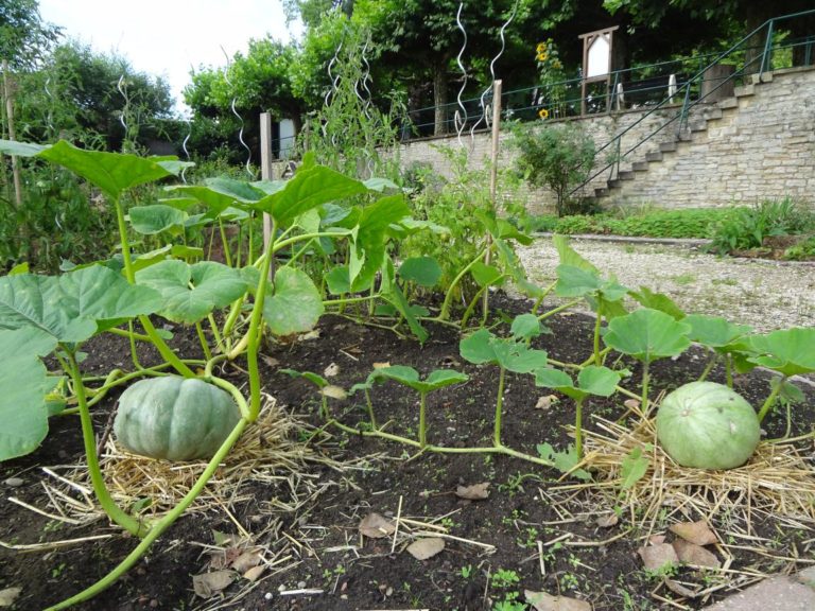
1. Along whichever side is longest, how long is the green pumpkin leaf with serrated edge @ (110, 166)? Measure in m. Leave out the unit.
0.38
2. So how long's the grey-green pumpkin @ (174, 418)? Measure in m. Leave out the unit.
0.26
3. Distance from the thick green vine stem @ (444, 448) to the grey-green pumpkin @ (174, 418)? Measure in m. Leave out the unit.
0.58
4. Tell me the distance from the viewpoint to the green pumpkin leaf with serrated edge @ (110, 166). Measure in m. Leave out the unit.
1.18
